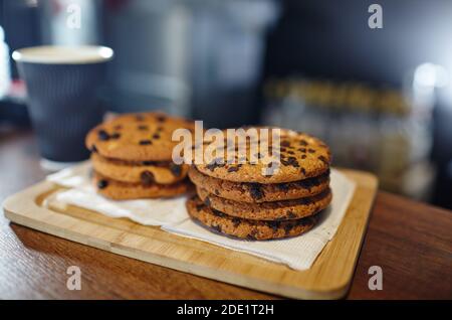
Could you check which is nearer to the camera, the round cookie near (x=259, y=188) or the dark blue paper cup?

The round cookie.

Guess the length of the round cookie near (x=259, y=188). Answer in inches. Spell it out.

Three inches.

how long is the dark blue paper cup actually, not in the image
Answer in inches. Spell it out.

Four inches.

